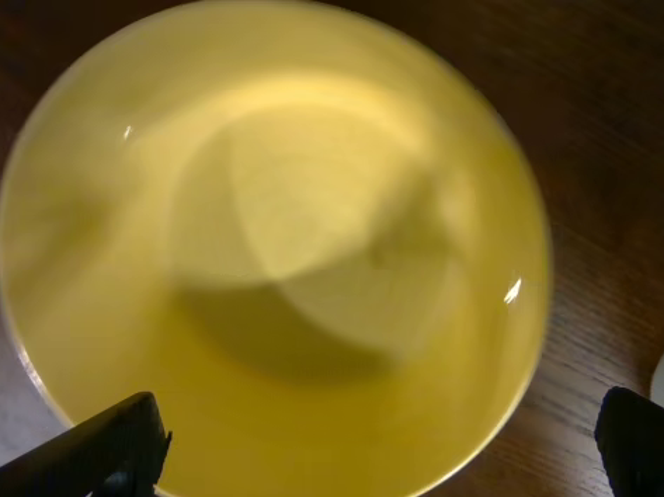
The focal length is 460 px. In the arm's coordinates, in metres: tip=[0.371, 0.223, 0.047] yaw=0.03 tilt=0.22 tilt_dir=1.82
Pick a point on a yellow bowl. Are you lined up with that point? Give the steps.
Yellow bowl: pixel (274, 247)
Where the gripper would land: (392, 319)
Error right in the picture ≈ -0.037 m
Error up in the picture ≈ 0.023 m
Picture right, in the arm's axes = (cos(yaw), sin(yaw)) = (cos(0.03), sin(0.03)) = (1.000, 0.030)
Picture up, in the arm's axes = (-sin(yaw), cos(yaw)) = (-0.030, 1.000)
Move = error right × picture right + error up × picture up = -0.037 × (1.000, 0.030) + 0.023 × (-0.030, 1.000) = (-0.038, 0.022) m
Goal = tip + move = (0.371, 0.223) + (-0.038, 0.022) = (0.333, 0.245) m
Distance to move = √((-0.038)² + 0.022²) = 0.044 m
Lined up (within 0.02 m)? 0.044 ≥ 0.02, so no
